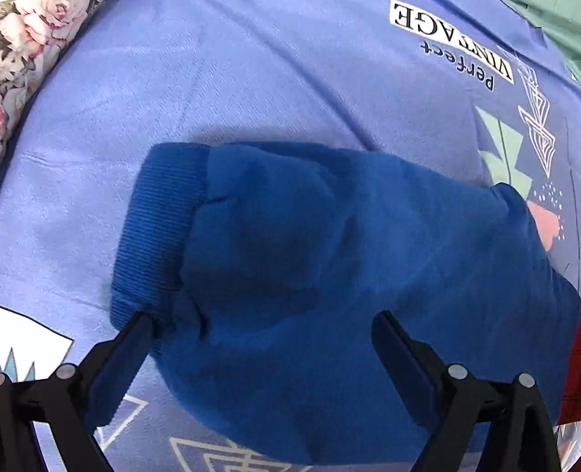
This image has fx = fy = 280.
the point at x=364, y=217 z-depth - 0.138 meters.
straight-line distance the point at x=293, y=26 to the point at x=364, y=217 - 0.164 meters.
the point at x=286, y=431 minus the point at x=430, y=359 depth - 0.037 meters.
estimated depth of the point at x=386, y=428 - 0.121 meters.
the point at x=293, y=26/the point at x=275, y=166 farther from lens - The point at x=293, y=26.
the point at x=325, y=185 distance from lens - 0.131 meters.
